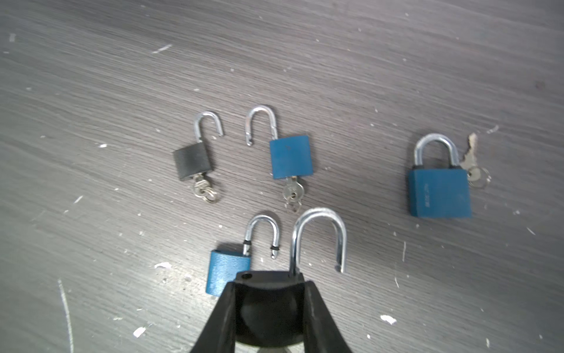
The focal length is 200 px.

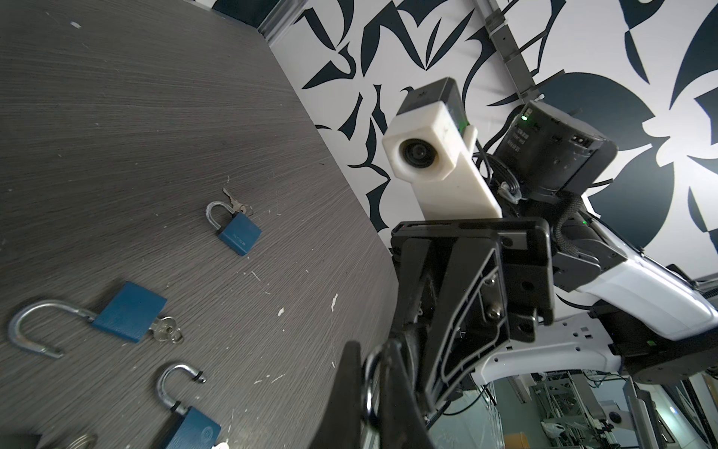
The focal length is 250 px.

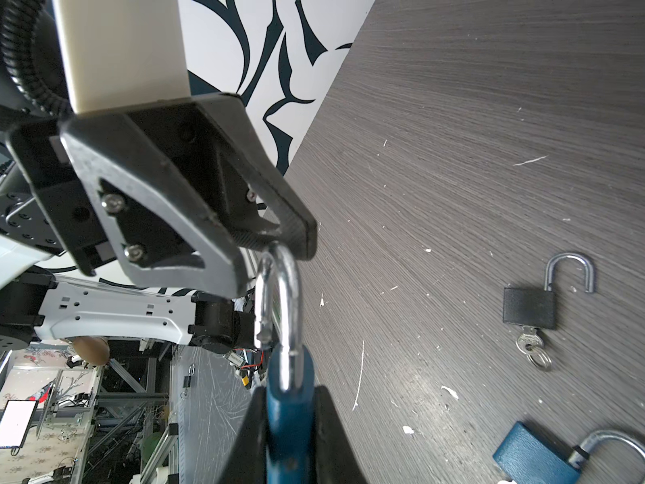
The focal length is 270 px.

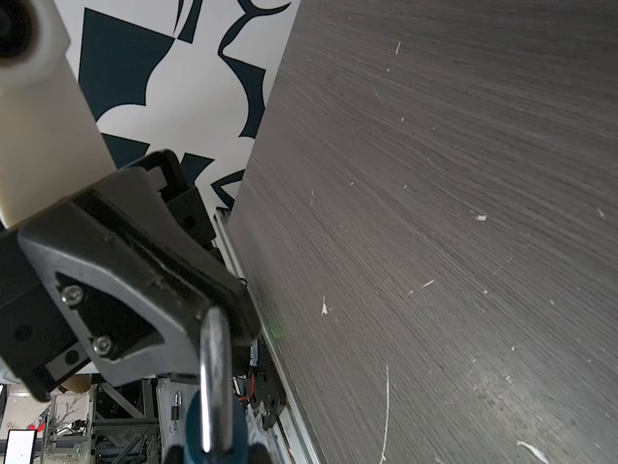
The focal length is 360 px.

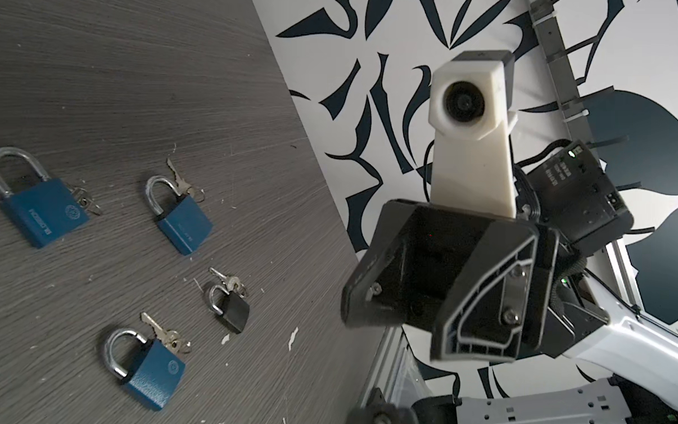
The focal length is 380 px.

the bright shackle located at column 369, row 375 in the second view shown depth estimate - 78 mm
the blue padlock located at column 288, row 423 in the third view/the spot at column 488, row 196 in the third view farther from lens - The spot at column 488, row 196 in the third view
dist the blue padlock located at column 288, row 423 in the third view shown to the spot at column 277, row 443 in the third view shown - 5 mm
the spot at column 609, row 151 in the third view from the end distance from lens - 240 mm
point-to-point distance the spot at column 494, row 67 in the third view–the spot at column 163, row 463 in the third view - 1069 mm
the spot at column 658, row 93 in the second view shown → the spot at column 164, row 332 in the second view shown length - 850 mm
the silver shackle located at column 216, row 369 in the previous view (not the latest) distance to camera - 68 mm
